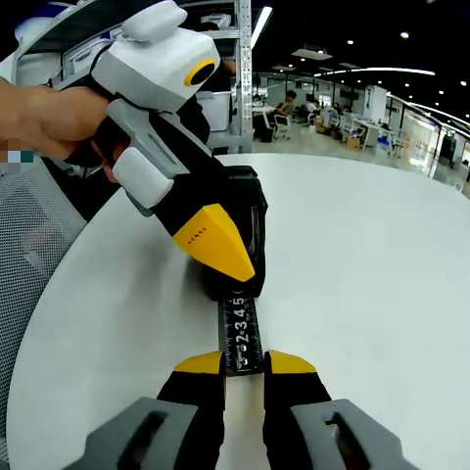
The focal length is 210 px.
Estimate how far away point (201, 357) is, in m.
0.09
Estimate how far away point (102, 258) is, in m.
0.20
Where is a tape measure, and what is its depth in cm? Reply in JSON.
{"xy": [239, 333], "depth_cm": 11.9}
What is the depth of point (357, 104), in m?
3.92
